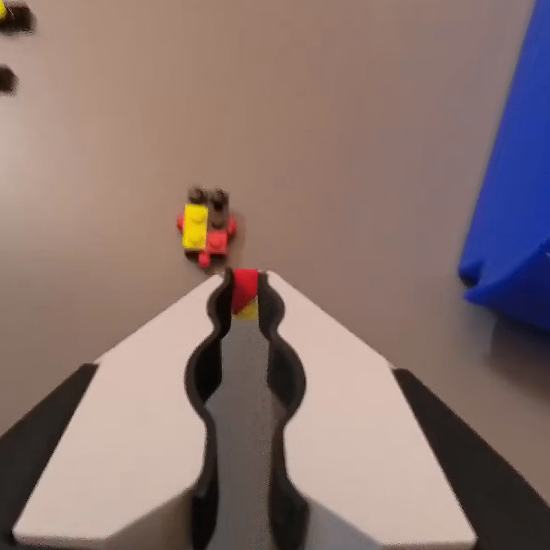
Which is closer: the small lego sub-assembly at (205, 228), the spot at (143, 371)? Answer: Going with the spot at (143, 371).
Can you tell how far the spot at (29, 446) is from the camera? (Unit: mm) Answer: About 72 mm.
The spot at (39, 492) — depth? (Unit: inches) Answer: Approximately 2.5 in.
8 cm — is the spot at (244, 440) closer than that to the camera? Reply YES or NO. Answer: NO.
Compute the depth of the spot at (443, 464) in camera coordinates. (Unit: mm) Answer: That's 74 mm.
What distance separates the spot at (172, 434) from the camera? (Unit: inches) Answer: The depth is 3.0 in.
